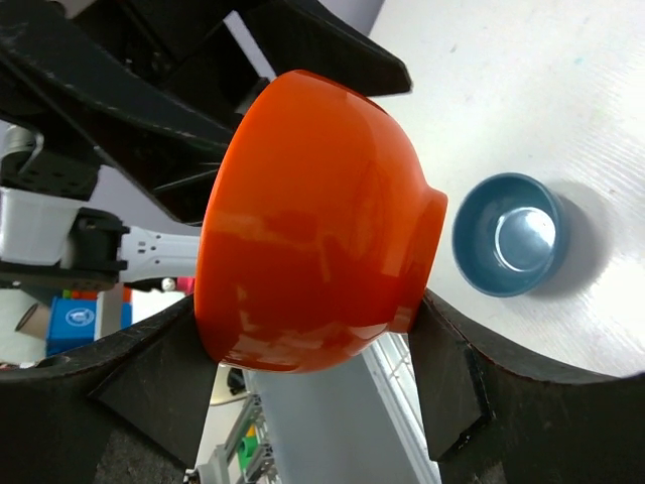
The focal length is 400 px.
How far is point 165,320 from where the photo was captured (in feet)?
0.34

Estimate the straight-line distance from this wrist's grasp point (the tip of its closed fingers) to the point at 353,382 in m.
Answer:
0.52

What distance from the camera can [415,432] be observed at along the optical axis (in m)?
0.50

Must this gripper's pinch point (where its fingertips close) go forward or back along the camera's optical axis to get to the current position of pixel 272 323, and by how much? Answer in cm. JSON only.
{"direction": "back", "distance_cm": 4.1}

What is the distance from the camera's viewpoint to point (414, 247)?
0.12 m

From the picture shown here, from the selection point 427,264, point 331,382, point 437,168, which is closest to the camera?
point 427,264

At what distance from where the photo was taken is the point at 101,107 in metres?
0.13

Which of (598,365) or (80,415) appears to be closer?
(80,415)

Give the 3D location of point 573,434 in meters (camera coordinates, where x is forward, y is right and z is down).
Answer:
(0.048, 0.030, 0.024)

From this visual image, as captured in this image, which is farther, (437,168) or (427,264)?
(437,168)

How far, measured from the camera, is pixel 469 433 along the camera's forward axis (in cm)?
7.6

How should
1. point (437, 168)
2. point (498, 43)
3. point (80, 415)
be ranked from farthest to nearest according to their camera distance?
point (437, 168) > point (498, 43) > point (80, 415)

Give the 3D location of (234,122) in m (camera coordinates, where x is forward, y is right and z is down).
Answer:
(0.199, -0.048, -0.059)

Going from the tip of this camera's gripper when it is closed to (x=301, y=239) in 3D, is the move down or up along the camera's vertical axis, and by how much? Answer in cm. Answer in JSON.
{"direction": "up", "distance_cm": 1.9}

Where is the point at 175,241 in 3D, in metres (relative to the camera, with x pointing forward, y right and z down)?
(0.525, -0.205, 0.002)

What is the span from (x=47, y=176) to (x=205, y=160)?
195mm

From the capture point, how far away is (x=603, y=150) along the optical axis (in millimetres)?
338

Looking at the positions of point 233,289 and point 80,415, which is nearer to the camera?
point 80,415

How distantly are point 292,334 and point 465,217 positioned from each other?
0.34 metres

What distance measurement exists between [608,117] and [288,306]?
36.2 cm

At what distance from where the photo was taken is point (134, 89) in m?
0.13

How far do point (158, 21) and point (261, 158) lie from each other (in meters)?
0.11

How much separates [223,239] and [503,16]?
0.48m

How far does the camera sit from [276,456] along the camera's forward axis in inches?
33.25

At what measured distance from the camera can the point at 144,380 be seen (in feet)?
0.27

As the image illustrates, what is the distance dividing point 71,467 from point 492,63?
507 mm

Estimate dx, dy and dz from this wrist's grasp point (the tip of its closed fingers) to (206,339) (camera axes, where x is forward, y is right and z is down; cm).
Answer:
(-3.7, -3.0, 1.0)
